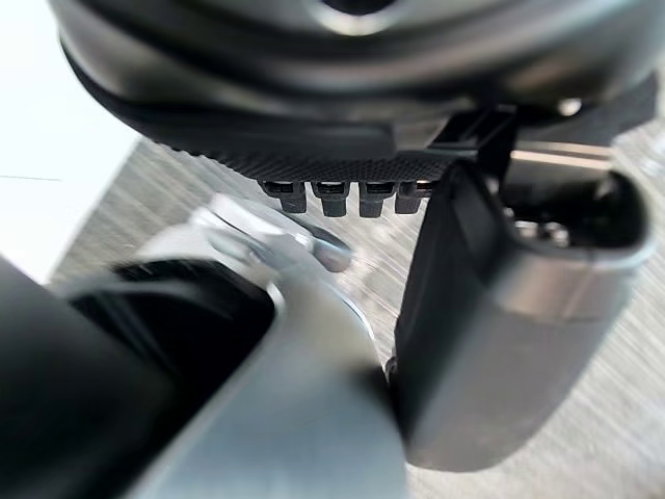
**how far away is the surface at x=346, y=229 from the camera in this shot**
23.9 in

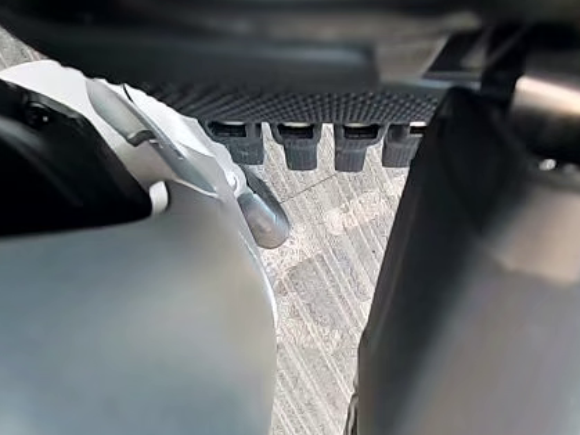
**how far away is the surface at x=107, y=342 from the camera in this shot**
2.6 in

